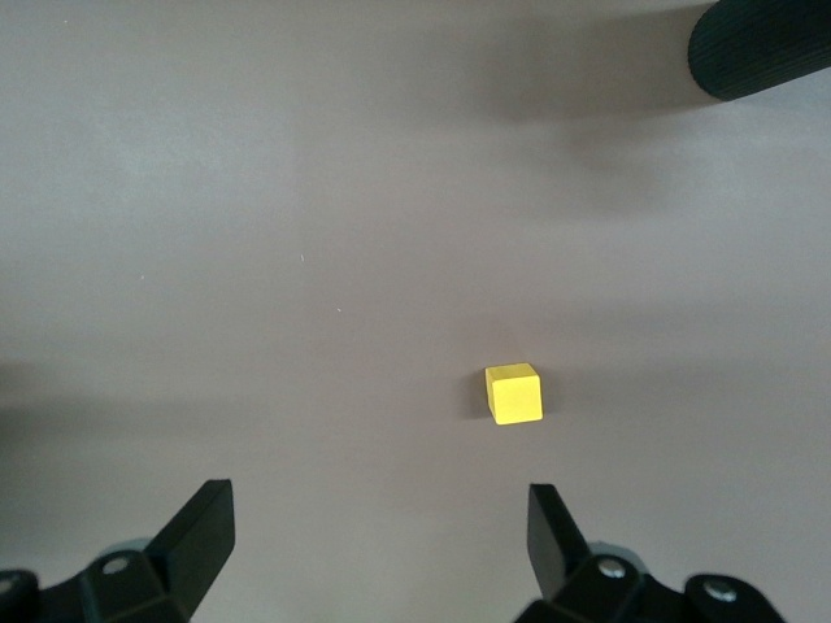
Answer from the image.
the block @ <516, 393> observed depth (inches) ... 20.5
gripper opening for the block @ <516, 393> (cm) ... 5.6
